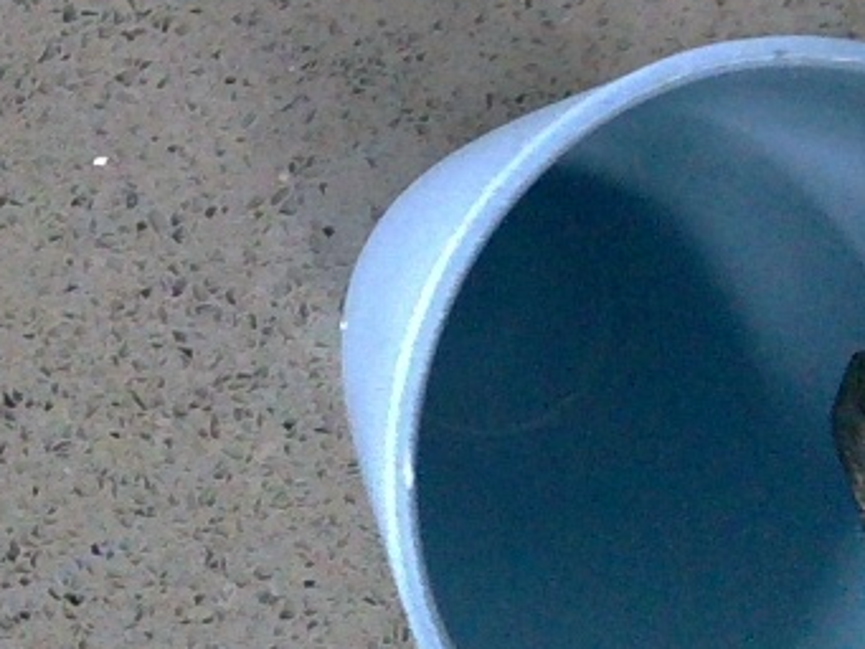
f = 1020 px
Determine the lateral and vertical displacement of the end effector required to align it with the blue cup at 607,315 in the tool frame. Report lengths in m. right 0.050; down 0.052
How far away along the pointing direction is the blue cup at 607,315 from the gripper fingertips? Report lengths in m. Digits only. 0.079
